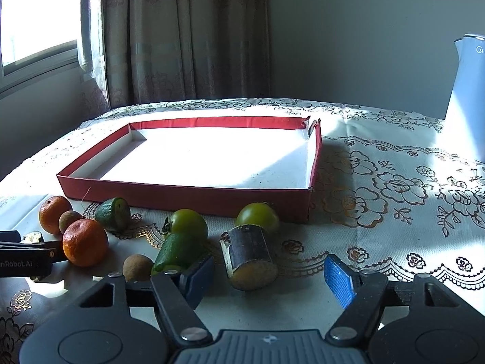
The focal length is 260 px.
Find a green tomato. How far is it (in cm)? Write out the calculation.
Pixel: (259, 214)
Edge pixels: (239, 212), (279, 221)
Size in the image = √((279 − 239)² + (221 − 212)²) = 41 px
Real size ≈ 3.1 cm
Distance = focal length × real size / size in the image = 260 × 3.1 / 41 = 19.7 cm
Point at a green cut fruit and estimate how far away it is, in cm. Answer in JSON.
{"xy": [113, 214], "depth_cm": 20.3}
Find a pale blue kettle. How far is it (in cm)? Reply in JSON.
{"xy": [479, 130], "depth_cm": 33.0}
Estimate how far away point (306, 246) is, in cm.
20.3
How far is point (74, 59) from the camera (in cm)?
63.0
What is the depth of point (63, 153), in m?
0.402
